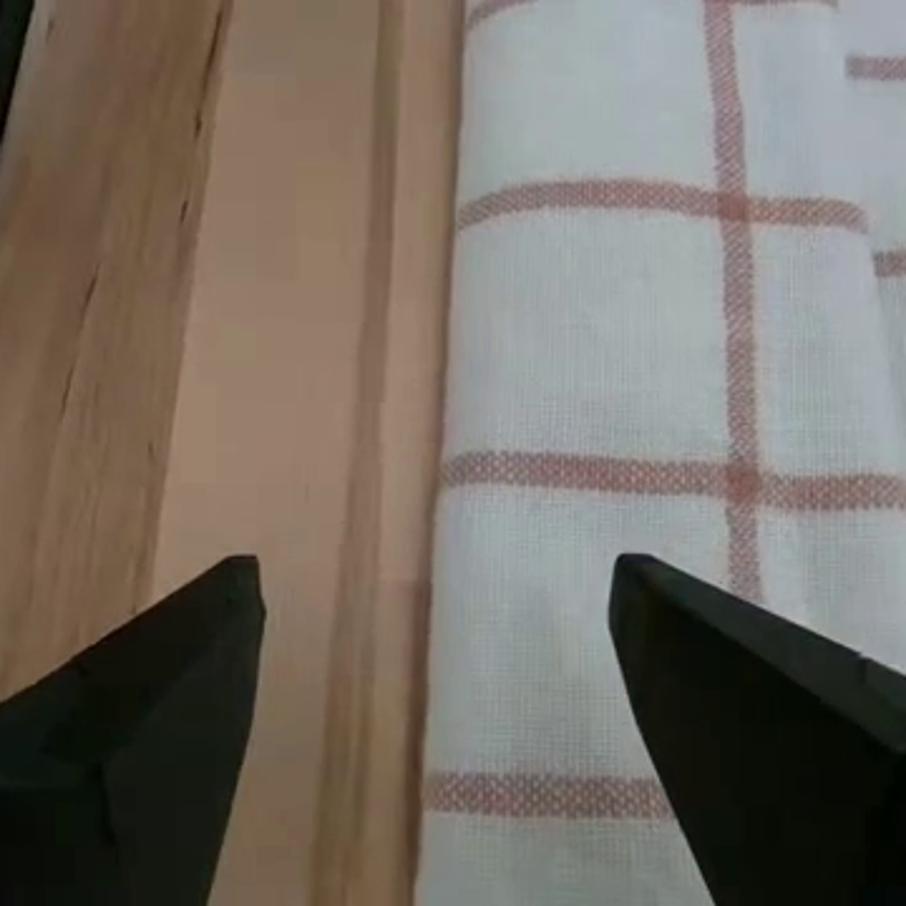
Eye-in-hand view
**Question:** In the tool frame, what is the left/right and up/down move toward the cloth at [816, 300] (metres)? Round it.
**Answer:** 0.08 m right, then 0.03 m up

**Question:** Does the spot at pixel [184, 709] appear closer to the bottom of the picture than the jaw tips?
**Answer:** yes

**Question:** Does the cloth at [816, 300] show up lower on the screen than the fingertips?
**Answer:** no

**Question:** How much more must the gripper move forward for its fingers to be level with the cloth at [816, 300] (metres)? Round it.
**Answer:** about 0.07 m

